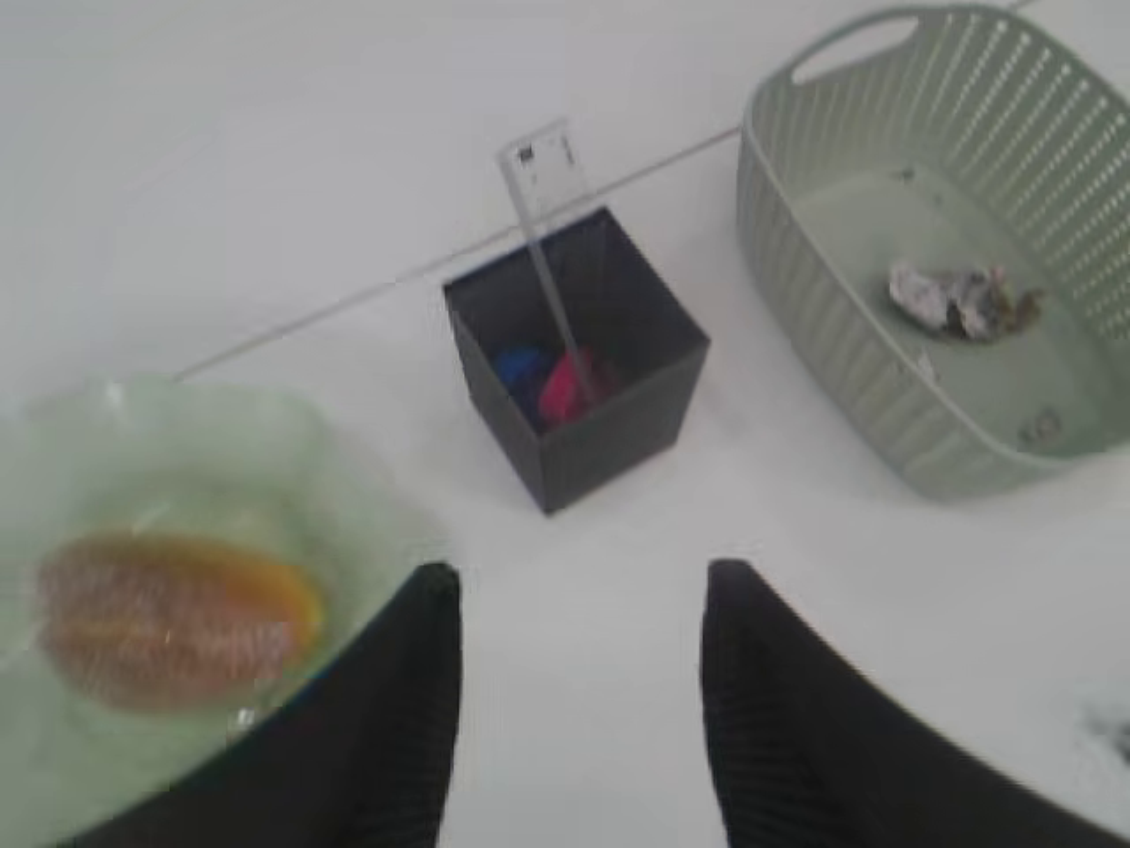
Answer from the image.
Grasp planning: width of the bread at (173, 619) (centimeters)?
6.4 centimeters wide.
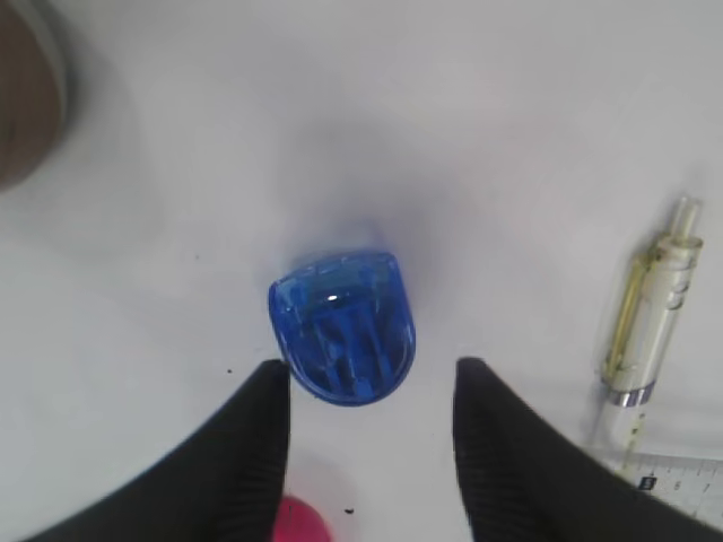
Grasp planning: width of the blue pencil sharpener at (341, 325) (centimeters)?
3.6 centimeters wide.
